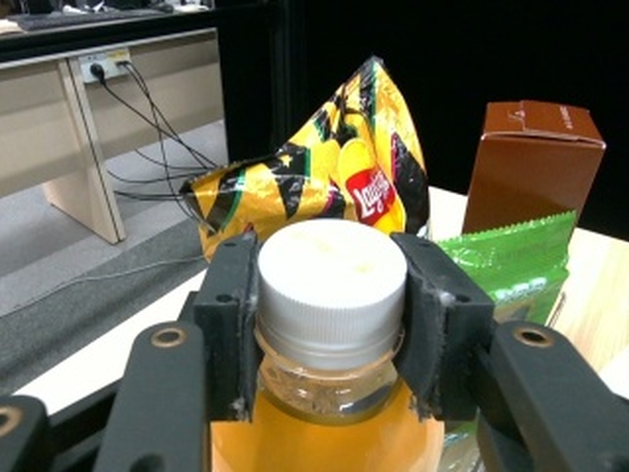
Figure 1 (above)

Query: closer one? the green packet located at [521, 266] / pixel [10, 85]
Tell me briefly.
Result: The closer one is the green packet located at [521, 266].
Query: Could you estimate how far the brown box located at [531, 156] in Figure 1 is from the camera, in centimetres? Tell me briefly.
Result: Close to 19.8cm.
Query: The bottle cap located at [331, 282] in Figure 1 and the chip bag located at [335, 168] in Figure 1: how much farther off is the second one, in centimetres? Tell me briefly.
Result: Looks like 11.7cm.
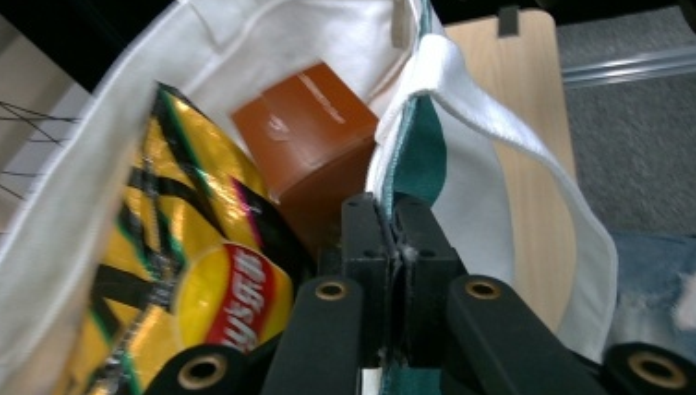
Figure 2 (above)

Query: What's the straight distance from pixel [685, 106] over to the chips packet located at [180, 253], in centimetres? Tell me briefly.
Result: About 123.2cm, straight-line.
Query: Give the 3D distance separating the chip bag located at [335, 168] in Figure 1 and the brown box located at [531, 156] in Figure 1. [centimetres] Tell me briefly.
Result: ~8.8cm
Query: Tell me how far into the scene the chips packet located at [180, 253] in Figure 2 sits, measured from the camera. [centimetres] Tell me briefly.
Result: Roughly 17.7cm from the viewpoint.
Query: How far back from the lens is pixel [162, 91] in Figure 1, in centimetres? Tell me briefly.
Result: 146.4cm from the camera.
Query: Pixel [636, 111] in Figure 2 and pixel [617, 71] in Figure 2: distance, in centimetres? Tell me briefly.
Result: Approximately 14.6cm.
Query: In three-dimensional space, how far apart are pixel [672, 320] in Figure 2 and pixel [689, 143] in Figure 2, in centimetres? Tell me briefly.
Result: Close to 89.8cm.
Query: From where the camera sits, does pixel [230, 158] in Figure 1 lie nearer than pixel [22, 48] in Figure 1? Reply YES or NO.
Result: NO
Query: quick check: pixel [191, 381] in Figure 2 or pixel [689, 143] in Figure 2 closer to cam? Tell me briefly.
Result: Pixel [191, 381] in Figure 2 is the nearer one.
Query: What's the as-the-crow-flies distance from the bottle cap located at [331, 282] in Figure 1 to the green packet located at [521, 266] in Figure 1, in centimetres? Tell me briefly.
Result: 14.7cm or so.
